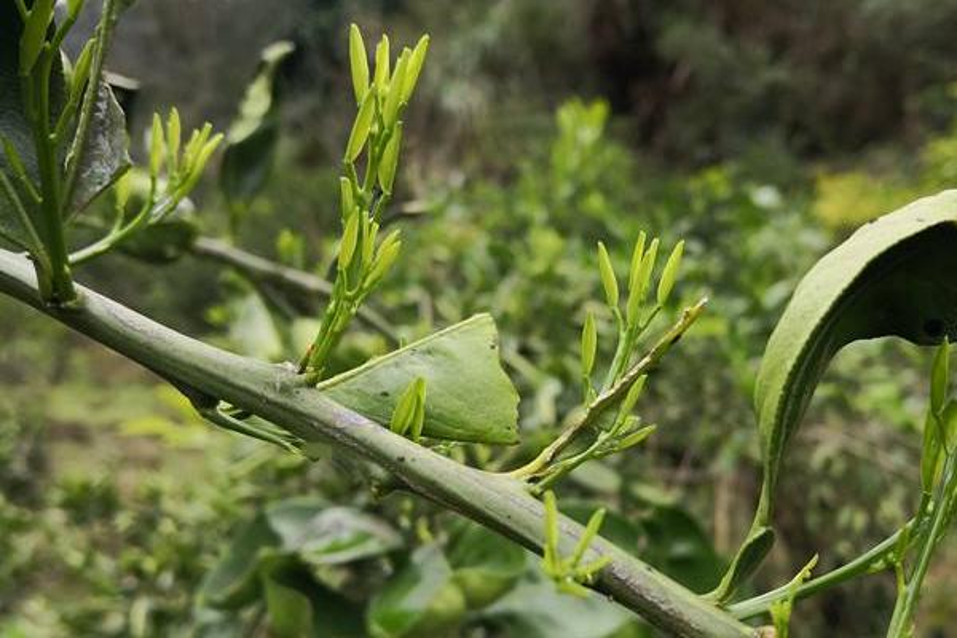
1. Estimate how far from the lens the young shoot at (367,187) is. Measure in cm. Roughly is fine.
20 centimeters
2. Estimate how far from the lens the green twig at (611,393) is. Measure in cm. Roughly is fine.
20 centimeters
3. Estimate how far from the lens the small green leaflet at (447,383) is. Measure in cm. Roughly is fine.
22 centimeters
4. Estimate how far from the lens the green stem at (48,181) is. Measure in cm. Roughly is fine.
20 centimeters
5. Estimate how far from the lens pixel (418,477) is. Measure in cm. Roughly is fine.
20 centimeters
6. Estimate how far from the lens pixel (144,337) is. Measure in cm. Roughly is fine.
20 centimeters
